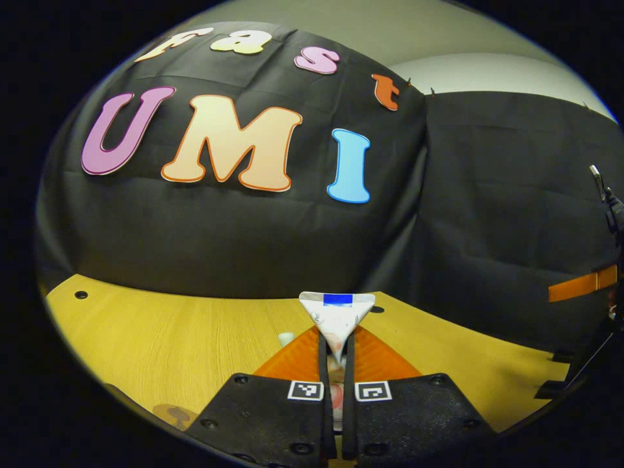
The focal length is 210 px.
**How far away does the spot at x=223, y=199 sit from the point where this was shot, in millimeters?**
It's 529 millimeters away.

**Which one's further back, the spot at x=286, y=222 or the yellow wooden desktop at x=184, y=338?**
The spot at x=286, y=222 is farther.

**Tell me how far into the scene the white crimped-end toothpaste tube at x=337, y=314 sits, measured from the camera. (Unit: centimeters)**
The depth is 12.6 centimeters.

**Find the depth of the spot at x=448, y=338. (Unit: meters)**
That's 0.355 meters.

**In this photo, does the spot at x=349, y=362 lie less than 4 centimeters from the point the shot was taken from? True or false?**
false

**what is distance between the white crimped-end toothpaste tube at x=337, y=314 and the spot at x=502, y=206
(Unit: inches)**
About 32.2 inches apart.

